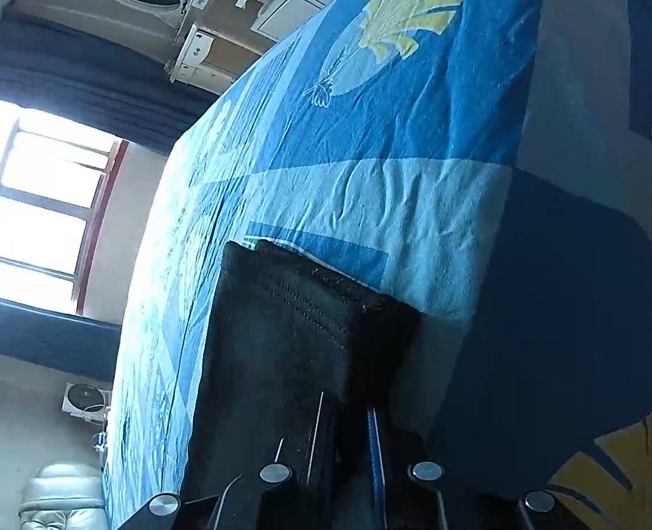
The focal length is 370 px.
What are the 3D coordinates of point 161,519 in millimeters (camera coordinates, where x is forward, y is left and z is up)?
(58, 37, -52)

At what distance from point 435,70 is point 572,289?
121 millimetres

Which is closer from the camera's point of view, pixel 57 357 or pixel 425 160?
pixel 425 160

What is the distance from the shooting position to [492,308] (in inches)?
4.07

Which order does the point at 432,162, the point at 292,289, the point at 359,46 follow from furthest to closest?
1. the point at 359,46
2. the point at 292,289
3. the point at 432,162

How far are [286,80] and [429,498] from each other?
37.3 centimetres

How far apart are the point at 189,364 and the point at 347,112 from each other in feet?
0.902

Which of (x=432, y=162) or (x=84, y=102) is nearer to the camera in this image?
(x=432, y=162)

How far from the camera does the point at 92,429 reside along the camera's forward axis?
2.305 m

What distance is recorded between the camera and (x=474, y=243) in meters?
0.114

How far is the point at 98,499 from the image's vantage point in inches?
53.67

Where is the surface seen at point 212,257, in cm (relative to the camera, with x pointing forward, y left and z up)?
(35.6, 11.4, 0.9)

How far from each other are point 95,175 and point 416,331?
11.275 feet

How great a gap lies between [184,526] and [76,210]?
11.380 feet

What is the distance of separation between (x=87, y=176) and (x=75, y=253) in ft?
2.243

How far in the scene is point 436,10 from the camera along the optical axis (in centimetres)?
16.4

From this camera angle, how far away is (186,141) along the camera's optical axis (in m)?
1.114

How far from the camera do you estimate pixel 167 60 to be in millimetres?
2546

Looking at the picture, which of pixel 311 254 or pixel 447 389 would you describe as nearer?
pixel 447 389

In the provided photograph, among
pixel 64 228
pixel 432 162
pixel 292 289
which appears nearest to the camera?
pixel 432 162

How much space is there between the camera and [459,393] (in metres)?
0.104

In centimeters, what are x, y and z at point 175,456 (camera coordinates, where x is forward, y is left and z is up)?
(33.1, 16.9, -20.1)

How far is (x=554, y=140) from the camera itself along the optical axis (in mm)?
99
